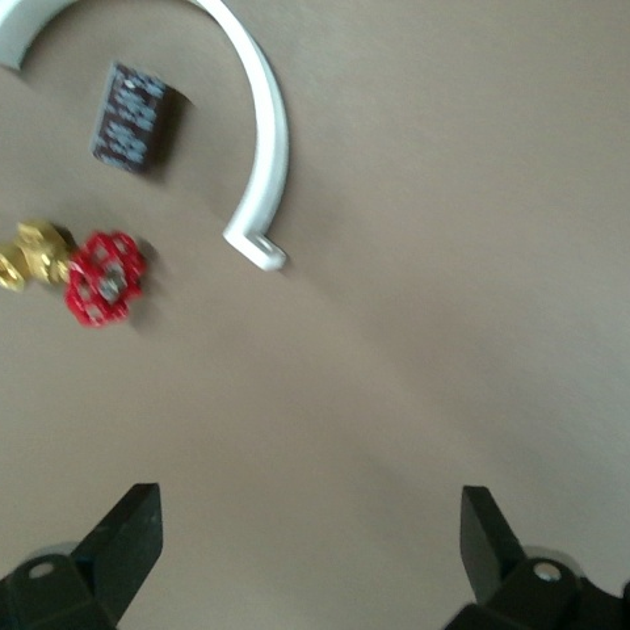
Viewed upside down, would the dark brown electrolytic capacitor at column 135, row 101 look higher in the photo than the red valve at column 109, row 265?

no

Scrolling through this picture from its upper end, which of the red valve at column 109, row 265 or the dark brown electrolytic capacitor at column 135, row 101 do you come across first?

the dark brown electrolytic capacitor

